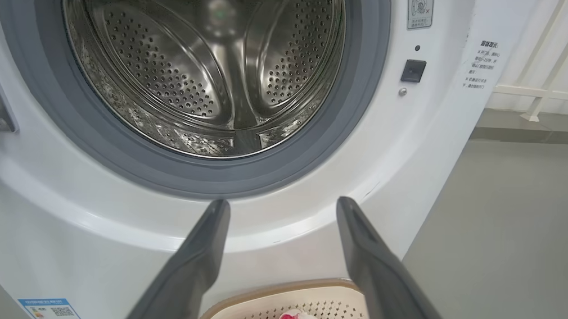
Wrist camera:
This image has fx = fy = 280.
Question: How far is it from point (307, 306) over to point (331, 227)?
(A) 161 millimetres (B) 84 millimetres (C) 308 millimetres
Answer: A

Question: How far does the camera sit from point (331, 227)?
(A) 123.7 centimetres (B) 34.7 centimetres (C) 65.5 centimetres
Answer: B

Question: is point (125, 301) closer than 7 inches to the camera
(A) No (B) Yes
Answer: A

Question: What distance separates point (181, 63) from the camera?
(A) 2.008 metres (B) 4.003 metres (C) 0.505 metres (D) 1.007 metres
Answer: C

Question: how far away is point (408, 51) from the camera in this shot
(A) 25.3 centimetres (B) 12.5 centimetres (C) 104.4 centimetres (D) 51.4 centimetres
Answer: A

